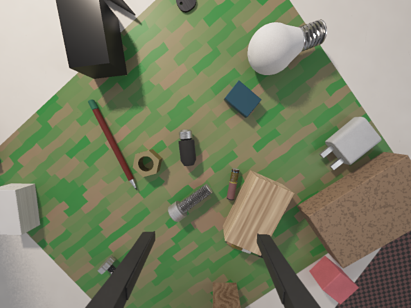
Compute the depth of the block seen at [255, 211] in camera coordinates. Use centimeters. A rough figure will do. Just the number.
22
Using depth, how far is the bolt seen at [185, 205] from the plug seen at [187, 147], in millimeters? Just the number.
78
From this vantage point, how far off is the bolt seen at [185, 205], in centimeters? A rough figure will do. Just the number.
24
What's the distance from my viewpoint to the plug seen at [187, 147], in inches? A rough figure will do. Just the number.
9
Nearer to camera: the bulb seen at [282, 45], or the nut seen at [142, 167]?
bulb
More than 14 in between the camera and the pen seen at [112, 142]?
No
